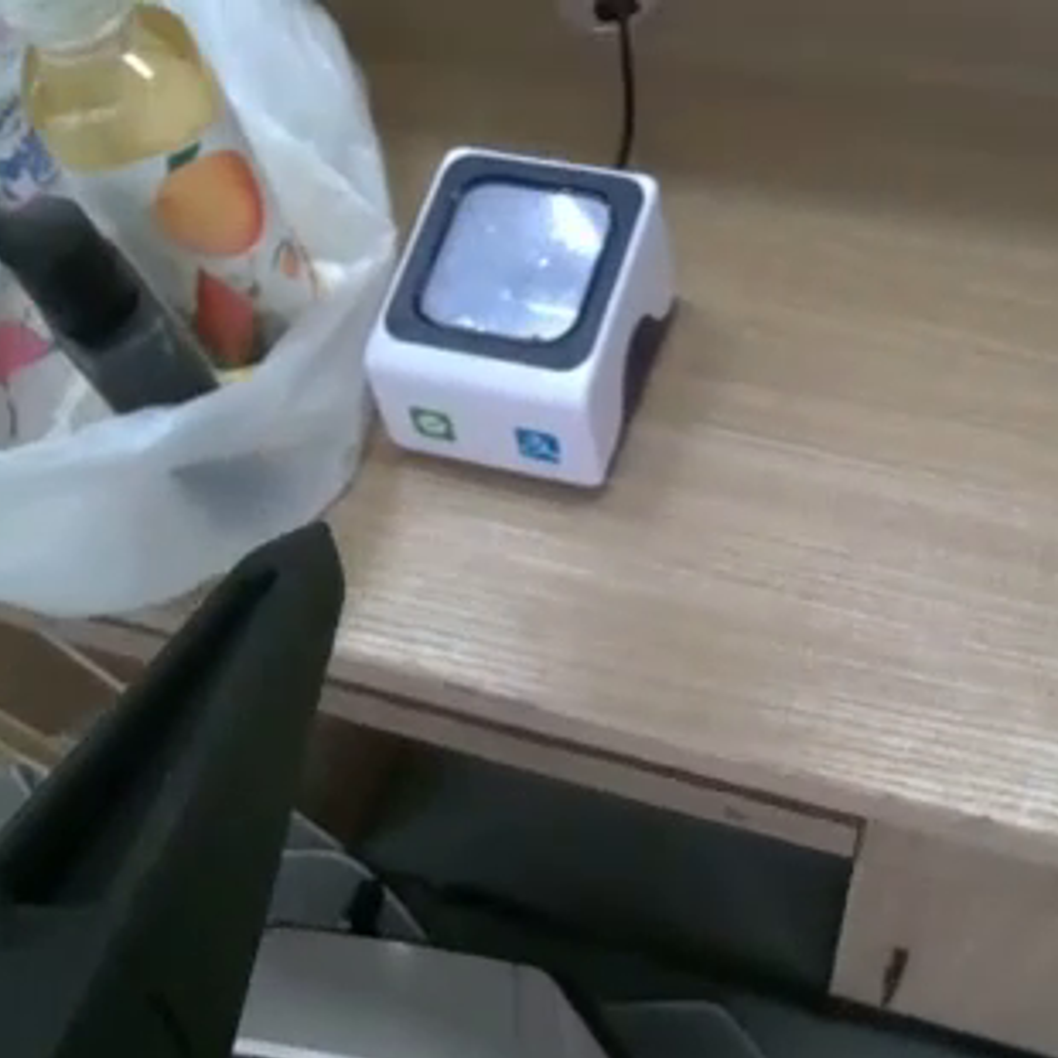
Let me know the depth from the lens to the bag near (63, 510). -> The camera sees the bag near (63, 510) at a depth of 37.6 centimetres.
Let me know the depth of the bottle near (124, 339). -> The camera sees the bottle near (124, 339) at a depth of 38.0 centimetres.
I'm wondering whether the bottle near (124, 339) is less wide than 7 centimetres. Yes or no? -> Yes.
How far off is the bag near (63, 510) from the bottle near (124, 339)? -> In the real scene, the bottle near (124, 339) and the bag near (63, 510) are separated by 6.2 centimetres, point to point.
